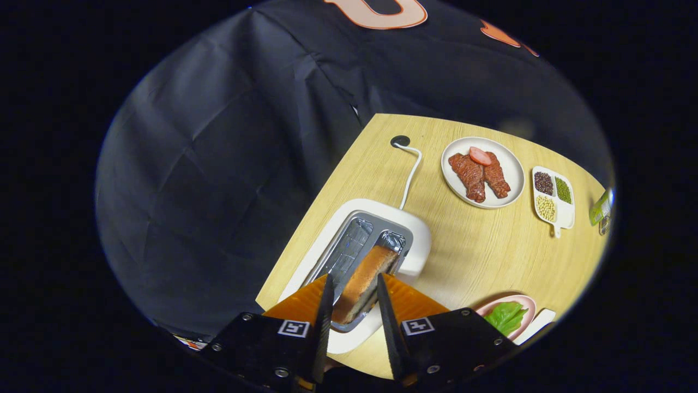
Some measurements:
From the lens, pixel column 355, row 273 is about 0.13 meters away.
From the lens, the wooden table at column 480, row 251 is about 0.27 meters away.
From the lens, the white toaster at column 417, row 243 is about 0.17 meters away.
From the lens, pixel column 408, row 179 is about 0.39 meters away.
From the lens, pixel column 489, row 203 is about 0.29 meters away.
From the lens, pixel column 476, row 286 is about 0.24 meters away.
